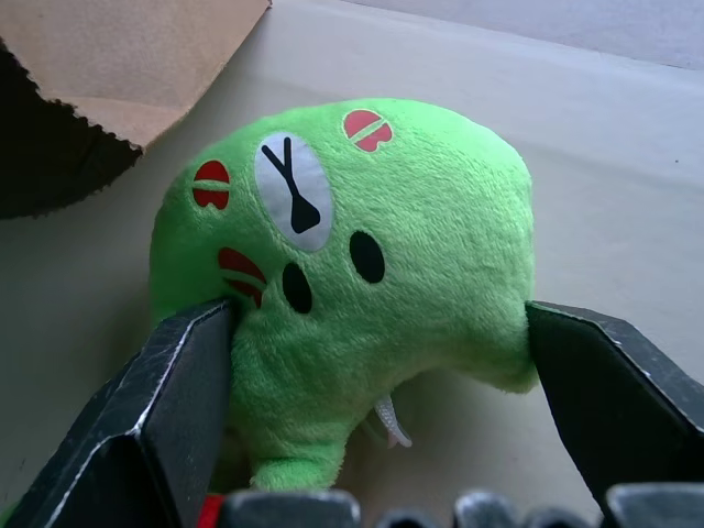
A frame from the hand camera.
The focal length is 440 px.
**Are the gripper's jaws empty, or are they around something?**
The jaws are around a stuffed toy.

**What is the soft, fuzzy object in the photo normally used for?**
It is normally used for playing with or cuddling.

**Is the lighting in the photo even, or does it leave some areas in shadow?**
The lighting is uneven, leaving some areas in shadow.

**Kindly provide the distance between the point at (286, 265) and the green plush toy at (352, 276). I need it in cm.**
1.4cm

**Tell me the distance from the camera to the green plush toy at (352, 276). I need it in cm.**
8.6cm

